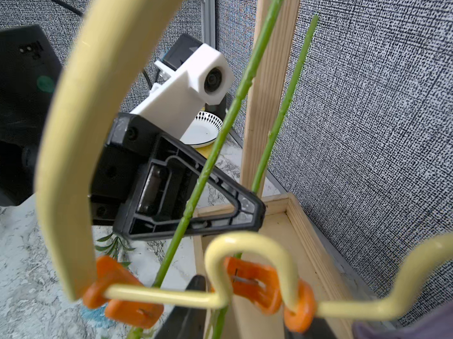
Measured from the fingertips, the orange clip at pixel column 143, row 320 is 5.2 cm away.
